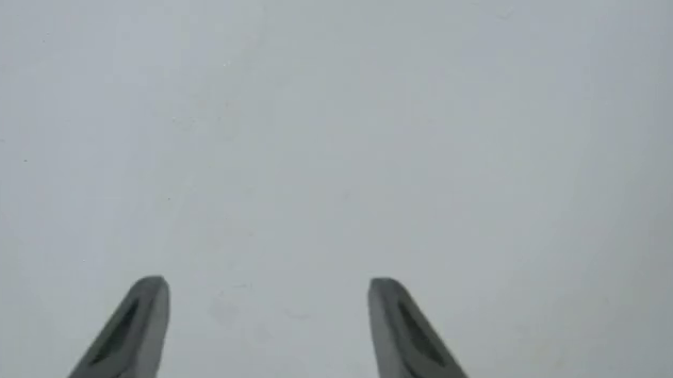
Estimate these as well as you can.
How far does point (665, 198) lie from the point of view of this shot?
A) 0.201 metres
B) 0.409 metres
B

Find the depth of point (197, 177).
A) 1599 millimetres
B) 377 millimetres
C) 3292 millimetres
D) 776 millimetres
B

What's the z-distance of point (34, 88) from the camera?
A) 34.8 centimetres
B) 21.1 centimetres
A

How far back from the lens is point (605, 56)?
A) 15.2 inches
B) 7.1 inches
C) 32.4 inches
A

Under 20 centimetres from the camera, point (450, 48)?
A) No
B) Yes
A

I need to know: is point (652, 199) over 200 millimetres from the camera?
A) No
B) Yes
B

